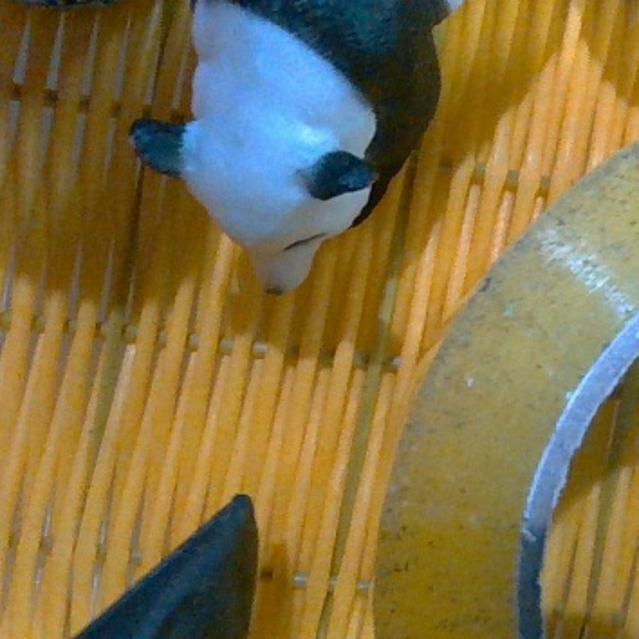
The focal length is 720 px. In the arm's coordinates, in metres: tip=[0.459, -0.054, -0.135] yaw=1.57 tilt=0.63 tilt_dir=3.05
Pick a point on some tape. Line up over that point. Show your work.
Tape: pixel (455, 473)
Where the gripper would land: (480, 525)
Error right in the picture ≈ -0.008 m
Error up in the picture ≈ 0.008 m
Picture right, in the arm's axes = (cos(yaw), sin(yaw)) = (cos(1.57), sin(1.57)) = (0.001, 1.000)
Picture up, in the arm's axes = (-sin(yaw), cos(yaw)) = (-1.000, 0.001)
Move = error right × picture right + error up × picture up = -0.008 × (0.001, 1.000) + 0.008 × (-1.000, 0.001) = (-0.008, -0.008) m
Target = tip + move = (0.459, -0.054) + (-0.008, -0.008) = (0.451, -0.062) m
Length of the move = √((-0.008)² + (-0.008)²) = 0.011 m
Lined up before moving (within 0.02 m)? 0.011 < 0.02, so yes
